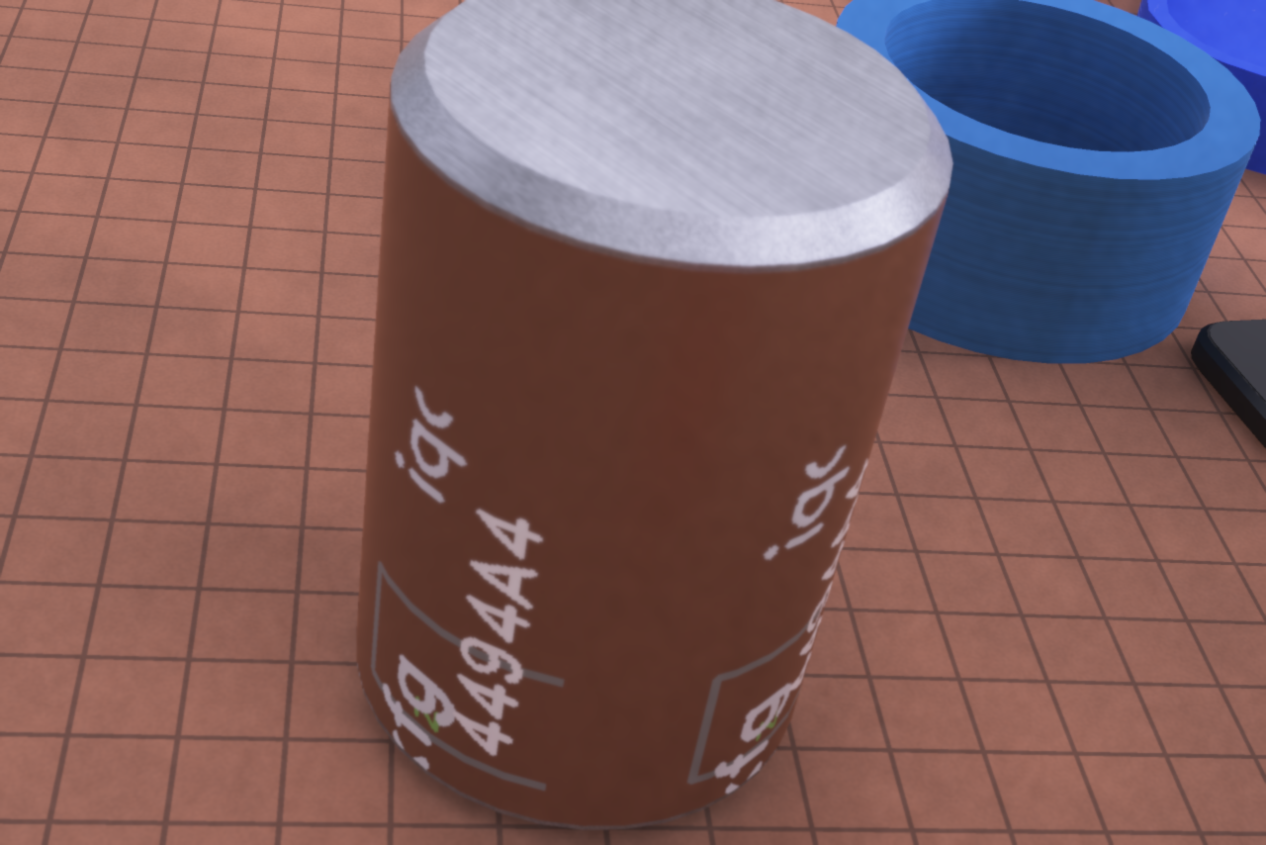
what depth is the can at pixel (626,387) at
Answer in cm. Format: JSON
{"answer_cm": 20.3}
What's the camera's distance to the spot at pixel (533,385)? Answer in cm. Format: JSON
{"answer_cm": 20.7}
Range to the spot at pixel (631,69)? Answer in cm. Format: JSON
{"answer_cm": 21.9}
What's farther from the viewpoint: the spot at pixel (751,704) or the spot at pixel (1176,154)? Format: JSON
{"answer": "spot at pixel (1176,154)"}
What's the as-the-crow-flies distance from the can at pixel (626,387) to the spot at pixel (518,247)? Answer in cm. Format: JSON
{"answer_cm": 2.1}
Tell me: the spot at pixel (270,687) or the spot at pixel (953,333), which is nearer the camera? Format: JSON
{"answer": "spot at pixel (270,687)"}
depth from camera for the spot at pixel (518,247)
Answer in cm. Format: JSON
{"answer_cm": 19.7}
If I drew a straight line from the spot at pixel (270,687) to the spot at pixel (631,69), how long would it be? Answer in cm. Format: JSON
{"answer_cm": 11.9}
